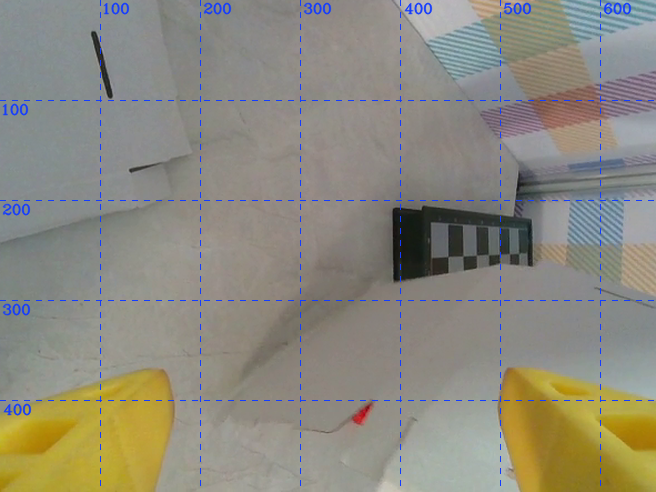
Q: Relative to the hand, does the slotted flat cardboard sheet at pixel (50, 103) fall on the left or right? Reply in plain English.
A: To grasp the slotted flat cardboard sheet at pixel (50, 103), the jaws have to slide left.
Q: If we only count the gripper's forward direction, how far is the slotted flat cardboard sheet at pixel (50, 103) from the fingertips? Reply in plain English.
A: Depth-wise, along the approach, the slotted flat cardboard sheet at pixel (50, 103) lies in front of the fingers by 7.2 inches.
